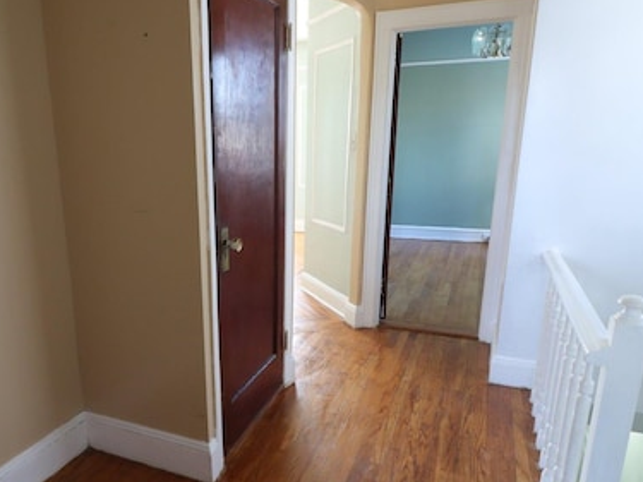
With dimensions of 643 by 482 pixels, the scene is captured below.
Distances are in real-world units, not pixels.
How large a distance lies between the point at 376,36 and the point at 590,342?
7.94 ft

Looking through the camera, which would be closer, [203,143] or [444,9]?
[203,143]

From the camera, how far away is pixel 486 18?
123 inches

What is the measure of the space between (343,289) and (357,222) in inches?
21.8

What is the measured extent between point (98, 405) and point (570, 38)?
271cm

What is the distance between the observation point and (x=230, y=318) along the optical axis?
6.70 feet

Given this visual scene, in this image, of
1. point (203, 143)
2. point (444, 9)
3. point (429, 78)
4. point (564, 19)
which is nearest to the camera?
point (203, 143)

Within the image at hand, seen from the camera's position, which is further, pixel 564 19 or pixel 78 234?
pixel 564 19

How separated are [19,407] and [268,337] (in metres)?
1.14

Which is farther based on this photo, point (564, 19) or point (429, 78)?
point (429, 78)

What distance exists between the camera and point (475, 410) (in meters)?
2.60

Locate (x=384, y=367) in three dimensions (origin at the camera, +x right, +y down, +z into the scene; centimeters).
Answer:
(37, 77, 302)

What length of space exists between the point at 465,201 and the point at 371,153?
358cm

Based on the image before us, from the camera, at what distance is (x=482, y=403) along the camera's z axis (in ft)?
8.75

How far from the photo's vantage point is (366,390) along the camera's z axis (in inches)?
108

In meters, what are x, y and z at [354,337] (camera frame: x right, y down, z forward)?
(0.21, 0.67, 3.48)

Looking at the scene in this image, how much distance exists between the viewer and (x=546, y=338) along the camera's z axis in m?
2.47

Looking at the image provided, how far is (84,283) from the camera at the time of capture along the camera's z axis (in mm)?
1904

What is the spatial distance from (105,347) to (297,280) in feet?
9.02

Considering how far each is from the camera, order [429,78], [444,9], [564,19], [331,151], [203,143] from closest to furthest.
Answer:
[203,143] → [564,19] → [444,9] → [331,151] → [429,78]

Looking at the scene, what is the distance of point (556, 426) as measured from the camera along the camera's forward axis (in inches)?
75.8

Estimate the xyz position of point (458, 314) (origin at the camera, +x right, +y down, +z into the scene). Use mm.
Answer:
(1053, 591, 4056)

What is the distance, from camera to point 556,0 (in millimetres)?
2534
